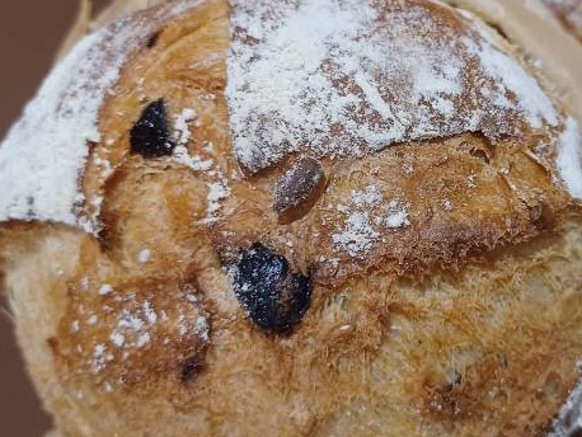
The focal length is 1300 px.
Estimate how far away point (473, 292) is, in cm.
28.3
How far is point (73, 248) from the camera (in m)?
0.286
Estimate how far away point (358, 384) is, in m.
0.279
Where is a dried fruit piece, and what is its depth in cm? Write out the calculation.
Position in the image: (271, 290)
Opposite edges: (243, 252), (296, 324)
Size in the image = √((296 - 243)² + (324 - 252)²) = 89 px
Real size ≈ 1.9 cm
Depth = focal length · real size / size in the image = 1300 · 1.9 / 89 = 27.8 cm
